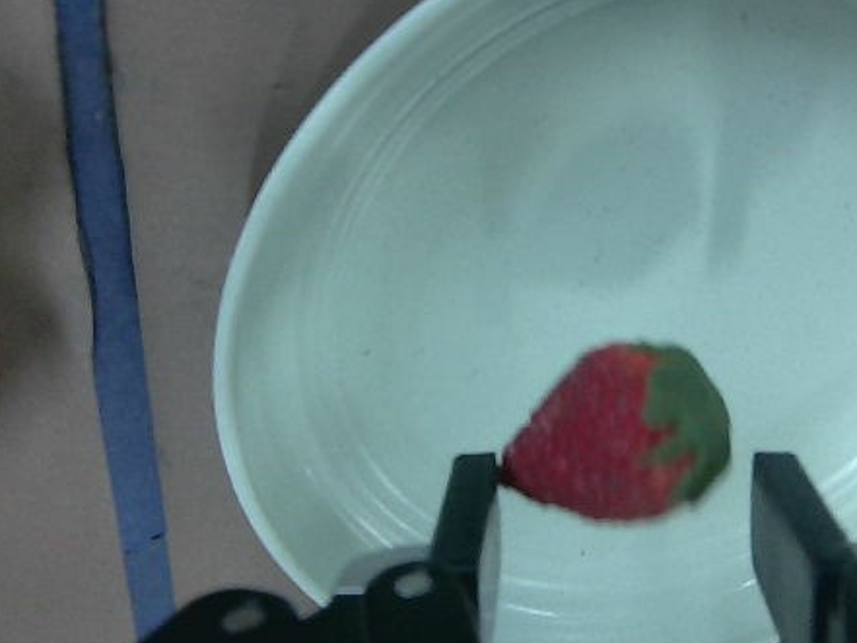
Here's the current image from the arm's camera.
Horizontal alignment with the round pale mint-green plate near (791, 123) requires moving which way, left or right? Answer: right
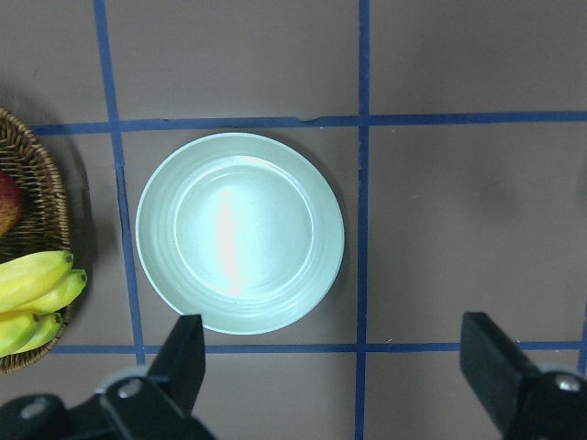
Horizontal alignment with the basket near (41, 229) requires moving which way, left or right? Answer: left
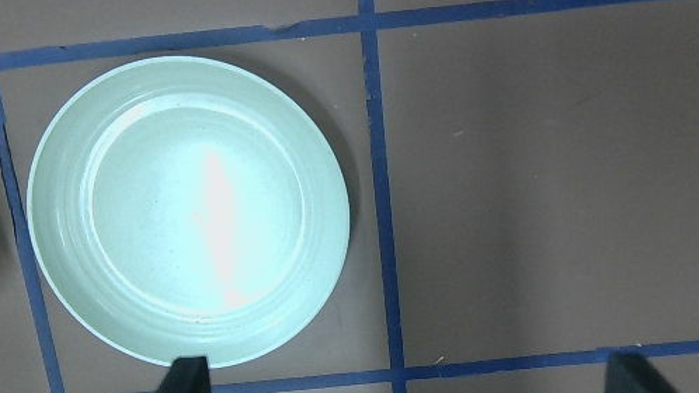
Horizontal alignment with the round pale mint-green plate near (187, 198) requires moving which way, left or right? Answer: left
